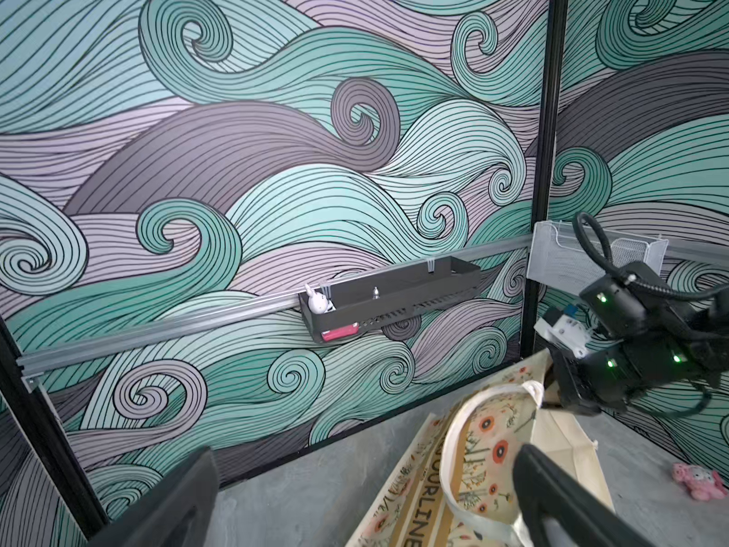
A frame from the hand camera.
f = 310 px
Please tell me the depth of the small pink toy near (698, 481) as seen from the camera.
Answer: 56.4 cm
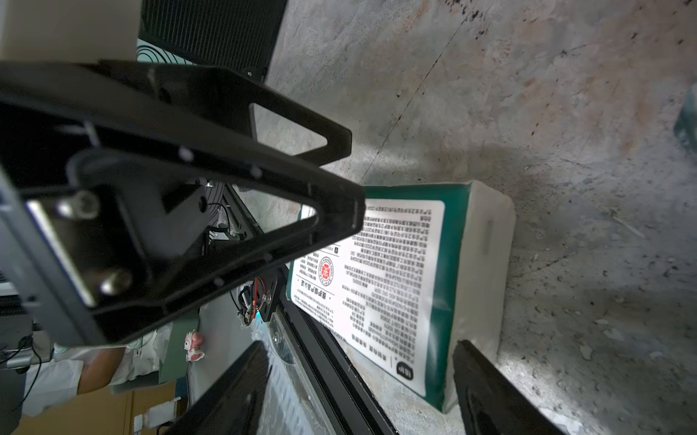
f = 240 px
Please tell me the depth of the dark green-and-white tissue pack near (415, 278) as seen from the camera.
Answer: 11.6 cm
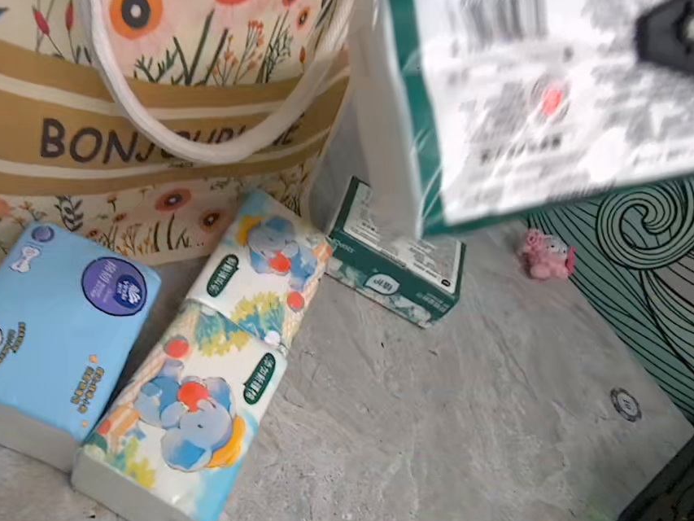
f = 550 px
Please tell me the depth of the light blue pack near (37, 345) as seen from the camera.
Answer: 30.9 cm
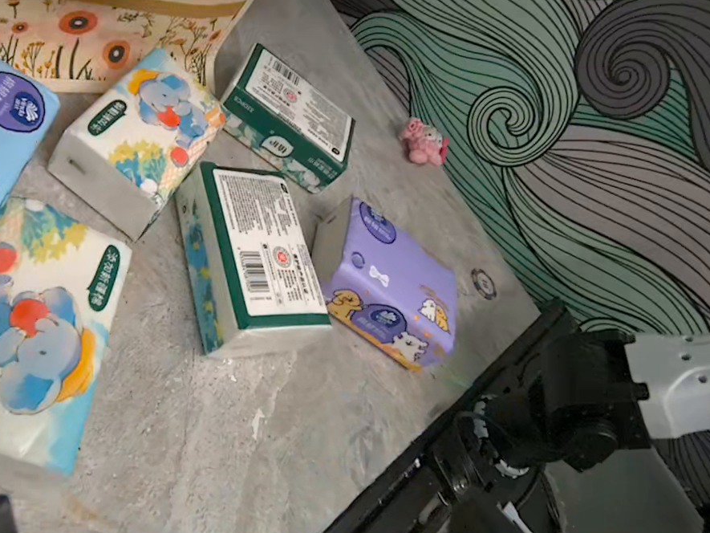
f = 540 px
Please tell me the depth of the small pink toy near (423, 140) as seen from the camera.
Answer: 75.5 cm
